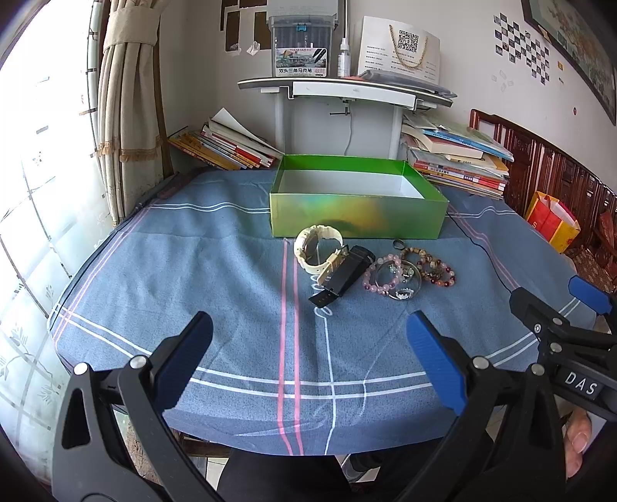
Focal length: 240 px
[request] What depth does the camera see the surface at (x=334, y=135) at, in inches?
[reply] 27.4 in
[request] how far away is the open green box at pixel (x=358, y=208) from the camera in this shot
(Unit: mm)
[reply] 329 mm
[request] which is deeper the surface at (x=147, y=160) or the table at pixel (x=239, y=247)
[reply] the surface at (x=147, y=160)
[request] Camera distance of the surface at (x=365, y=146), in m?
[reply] 0.716 m
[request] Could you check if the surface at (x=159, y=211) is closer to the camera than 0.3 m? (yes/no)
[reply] no
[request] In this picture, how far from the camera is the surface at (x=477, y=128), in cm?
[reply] 62.7 cm
